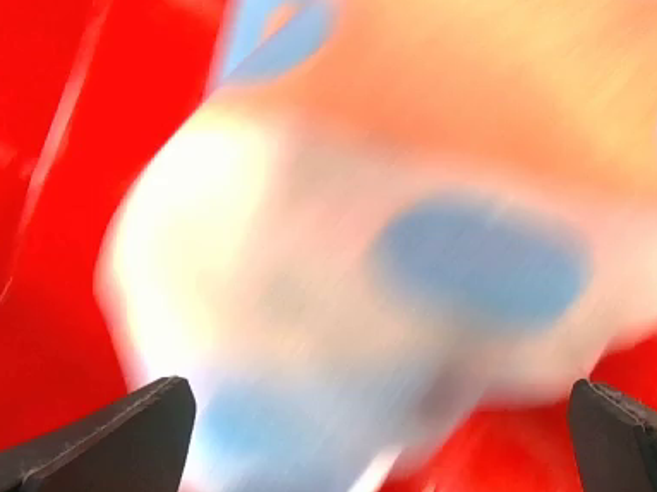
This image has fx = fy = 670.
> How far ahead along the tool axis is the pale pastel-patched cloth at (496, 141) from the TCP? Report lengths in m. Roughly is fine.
0.05m.
